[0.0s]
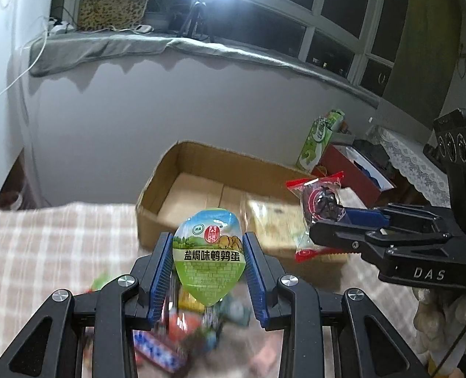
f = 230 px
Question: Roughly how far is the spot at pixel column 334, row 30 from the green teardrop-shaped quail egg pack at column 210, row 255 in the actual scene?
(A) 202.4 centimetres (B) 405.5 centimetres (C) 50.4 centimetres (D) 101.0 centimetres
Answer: (A) 202.4 centimetres

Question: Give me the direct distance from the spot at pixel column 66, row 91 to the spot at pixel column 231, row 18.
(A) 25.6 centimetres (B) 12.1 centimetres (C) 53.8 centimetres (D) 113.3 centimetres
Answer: (D) 113.3 centimetres

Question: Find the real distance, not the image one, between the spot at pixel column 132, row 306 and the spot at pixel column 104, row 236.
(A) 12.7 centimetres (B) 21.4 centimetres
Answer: (B) 21.4 centimetres

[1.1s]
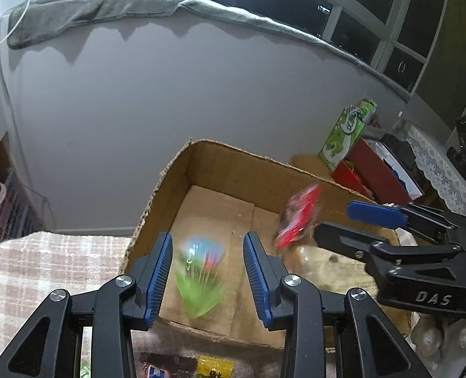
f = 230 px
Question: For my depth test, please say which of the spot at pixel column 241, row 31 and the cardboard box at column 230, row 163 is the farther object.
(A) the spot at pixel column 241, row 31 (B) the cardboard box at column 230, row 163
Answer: (A) the spot at pixel column 241, row 31

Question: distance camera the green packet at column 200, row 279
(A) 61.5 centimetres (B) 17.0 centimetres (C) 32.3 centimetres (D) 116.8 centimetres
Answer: (B) 17.0 centimetres

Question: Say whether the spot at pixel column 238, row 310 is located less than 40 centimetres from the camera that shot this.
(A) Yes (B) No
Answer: (A) Yes

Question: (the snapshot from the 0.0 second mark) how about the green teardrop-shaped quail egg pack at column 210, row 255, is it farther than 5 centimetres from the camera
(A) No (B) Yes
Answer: (B) Yes

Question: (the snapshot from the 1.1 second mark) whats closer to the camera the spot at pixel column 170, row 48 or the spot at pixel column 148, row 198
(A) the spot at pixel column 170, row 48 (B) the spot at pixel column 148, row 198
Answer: (A) the spot at pixel column 170, row 48

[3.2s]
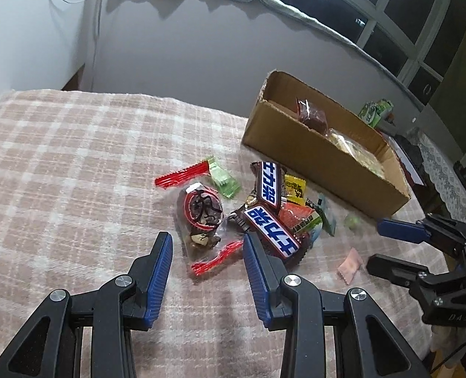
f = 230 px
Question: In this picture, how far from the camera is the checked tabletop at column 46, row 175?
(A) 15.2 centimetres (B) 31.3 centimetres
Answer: (A) 15.2 centimetres

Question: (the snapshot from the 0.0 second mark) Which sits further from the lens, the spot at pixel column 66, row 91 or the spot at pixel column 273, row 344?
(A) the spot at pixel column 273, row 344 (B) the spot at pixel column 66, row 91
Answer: (B) the spot at pixel column 66, row 91

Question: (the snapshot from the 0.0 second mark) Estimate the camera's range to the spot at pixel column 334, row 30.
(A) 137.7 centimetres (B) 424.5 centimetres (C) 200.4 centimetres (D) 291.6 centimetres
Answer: (A) 137.7 centimetres

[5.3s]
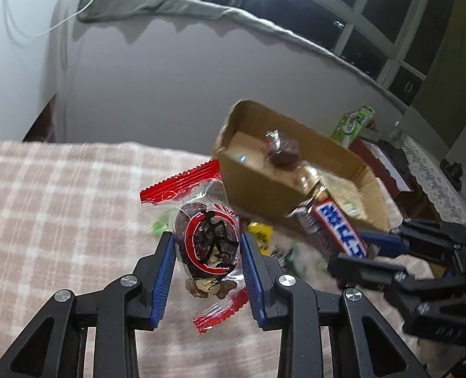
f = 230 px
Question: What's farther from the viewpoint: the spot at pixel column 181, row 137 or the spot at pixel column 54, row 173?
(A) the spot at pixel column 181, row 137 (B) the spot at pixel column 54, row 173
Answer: (A) the spot at pixel column 181, row 137

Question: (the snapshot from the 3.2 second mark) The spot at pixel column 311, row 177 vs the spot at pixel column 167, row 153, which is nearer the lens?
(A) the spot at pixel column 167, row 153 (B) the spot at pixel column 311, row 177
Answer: (A) the spot at pixel column 167, row 153

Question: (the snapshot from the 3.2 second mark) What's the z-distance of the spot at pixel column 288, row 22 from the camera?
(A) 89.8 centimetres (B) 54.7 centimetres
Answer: (B) 54.7 centimetres

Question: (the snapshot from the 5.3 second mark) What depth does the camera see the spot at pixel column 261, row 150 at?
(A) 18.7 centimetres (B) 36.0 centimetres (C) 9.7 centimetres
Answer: (B) 36.0 centimetres

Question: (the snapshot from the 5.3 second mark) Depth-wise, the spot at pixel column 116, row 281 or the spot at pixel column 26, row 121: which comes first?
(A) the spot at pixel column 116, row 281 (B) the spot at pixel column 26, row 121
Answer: (A) the spot at pixel column 116, row 281

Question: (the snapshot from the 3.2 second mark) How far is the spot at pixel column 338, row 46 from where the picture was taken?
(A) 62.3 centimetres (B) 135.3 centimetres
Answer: (A) 62.3 centimetres

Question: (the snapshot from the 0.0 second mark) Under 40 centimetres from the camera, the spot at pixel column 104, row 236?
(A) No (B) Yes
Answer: (B) Yes

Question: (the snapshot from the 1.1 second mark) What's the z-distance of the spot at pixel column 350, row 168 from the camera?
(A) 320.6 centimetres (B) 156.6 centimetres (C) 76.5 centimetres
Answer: (C) 76.5 centimetres

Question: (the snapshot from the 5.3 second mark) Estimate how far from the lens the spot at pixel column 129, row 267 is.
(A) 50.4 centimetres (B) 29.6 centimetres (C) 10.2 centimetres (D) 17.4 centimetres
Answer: (D) 17.4 centimetres

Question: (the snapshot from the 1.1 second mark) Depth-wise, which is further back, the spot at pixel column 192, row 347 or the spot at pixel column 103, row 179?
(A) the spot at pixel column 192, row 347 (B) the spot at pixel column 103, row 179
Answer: (B) the spot at pixel column 103, row 179

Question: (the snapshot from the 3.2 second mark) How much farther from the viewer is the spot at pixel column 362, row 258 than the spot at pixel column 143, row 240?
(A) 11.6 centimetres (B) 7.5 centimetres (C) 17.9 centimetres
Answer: (B) 7.5 centimetres

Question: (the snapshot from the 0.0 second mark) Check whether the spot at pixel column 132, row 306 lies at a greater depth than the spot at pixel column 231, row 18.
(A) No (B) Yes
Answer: (A) No

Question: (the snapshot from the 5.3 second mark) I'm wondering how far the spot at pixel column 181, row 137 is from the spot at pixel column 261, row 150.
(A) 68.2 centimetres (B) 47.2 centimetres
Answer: (B) 47.2 centimetres

